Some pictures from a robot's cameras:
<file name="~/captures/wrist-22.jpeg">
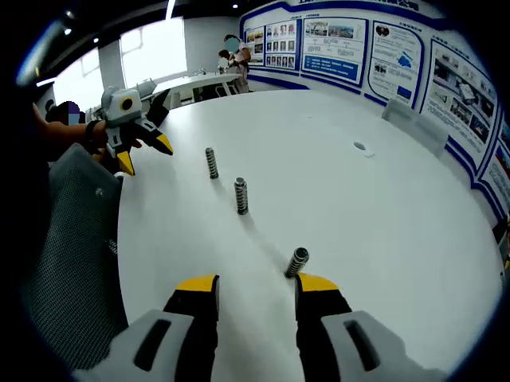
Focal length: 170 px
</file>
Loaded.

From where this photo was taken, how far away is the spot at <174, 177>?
Depth: 30.0 cm.

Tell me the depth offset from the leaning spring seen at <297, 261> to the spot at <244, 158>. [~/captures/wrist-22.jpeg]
Depth difference is 19.8 cm.

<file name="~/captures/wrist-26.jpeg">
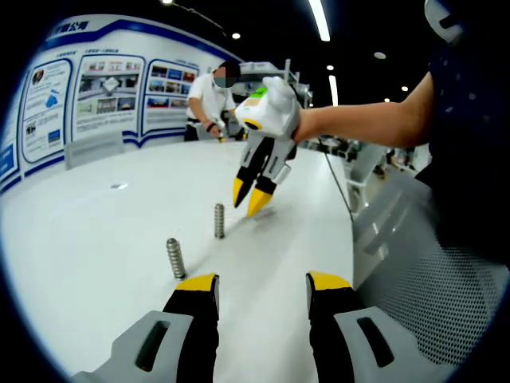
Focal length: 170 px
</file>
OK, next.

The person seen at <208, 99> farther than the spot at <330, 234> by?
About 99.4 cm.

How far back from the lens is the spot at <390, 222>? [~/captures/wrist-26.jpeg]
Close to 22.9 cm.

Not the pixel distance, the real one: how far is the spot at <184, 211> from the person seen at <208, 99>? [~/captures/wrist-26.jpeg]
Close to 136.0 cm.

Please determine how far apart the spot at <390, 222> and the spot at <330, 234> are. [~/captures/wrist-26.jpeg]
It's about 12.0 cm.

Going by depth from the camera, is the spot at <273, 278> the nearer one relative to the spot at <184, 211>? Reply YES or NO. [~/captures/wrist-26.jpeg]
YES

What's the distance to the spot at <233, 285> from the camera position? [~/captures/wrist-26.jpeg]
18.1 cm from the camera.

